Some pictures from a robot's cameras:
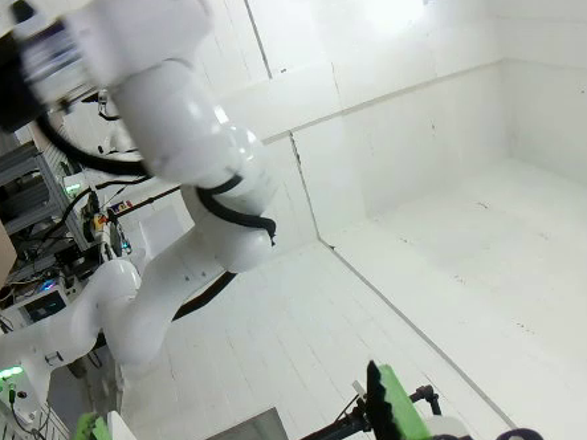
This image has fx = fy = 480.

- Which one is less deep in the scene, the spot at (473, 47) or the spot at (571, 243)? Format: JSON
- {"result": "spot at (571, 243)"}
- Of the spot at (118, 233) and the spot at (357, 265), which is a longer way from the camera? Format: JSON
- {"result": "spot at (357, 265)"}
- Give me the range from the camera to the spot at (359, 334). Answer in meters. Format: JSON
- {"result_m": 3.2}
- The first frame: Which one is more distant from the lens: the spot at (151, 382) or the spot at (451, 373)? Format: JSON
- {"result": "spot at (151, 382)"}
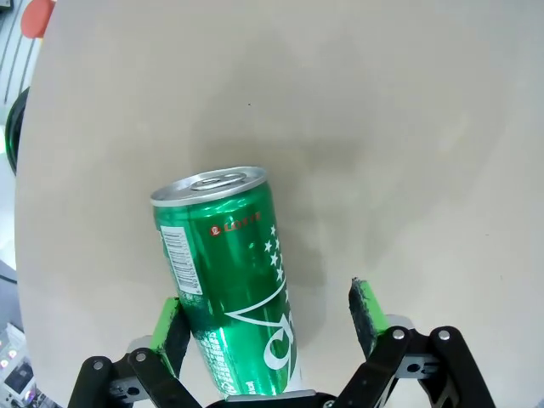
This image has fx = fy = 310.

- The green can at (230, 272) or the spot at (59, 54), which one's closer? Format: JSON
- {"result": "green can at (230, 272)"}
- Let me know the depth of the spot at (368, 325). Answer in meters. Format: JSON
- {"result_m": 0.1}
